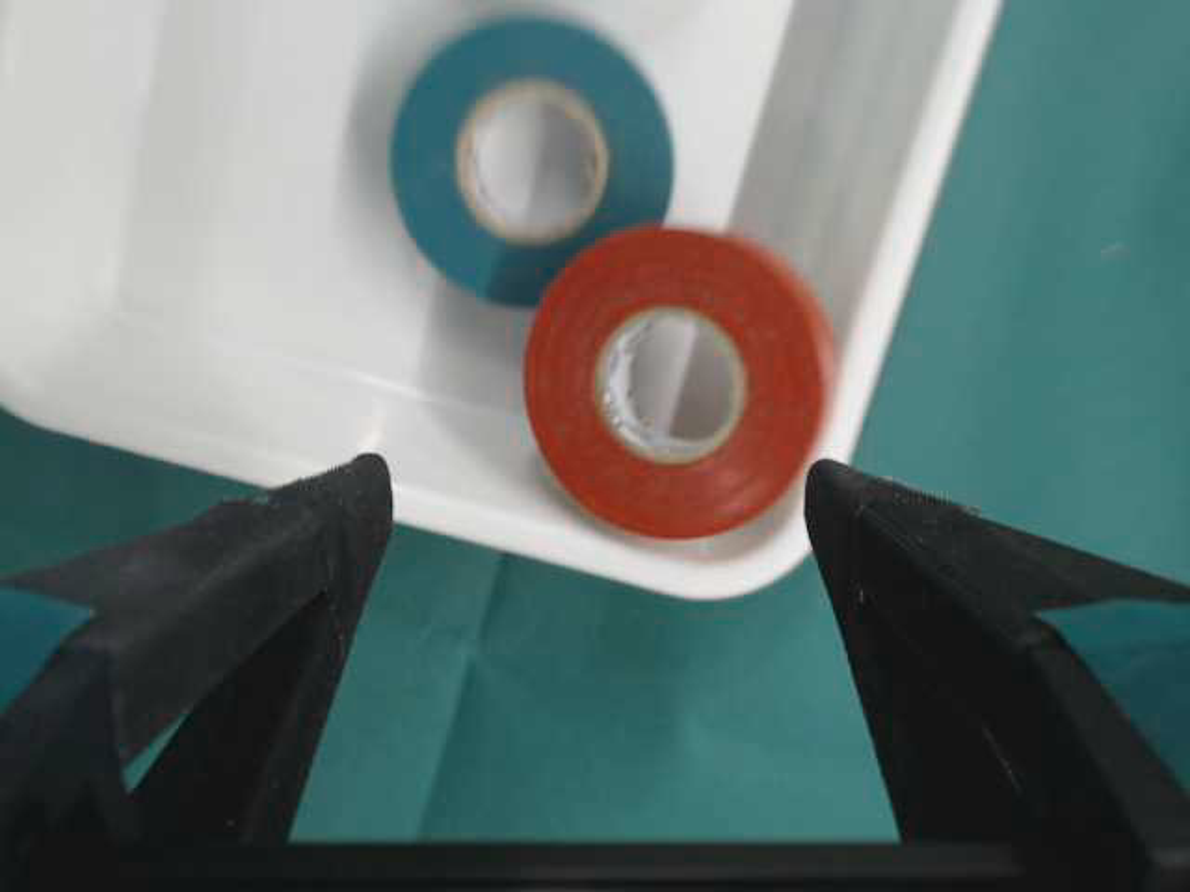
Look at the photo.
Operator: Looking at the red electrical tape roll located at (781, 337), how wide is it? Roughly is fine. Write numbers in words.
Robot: seven centimetres
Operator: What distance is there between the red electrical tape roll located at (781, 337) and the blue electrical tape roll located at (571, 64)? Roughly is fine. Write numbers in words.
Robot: nine centimetres
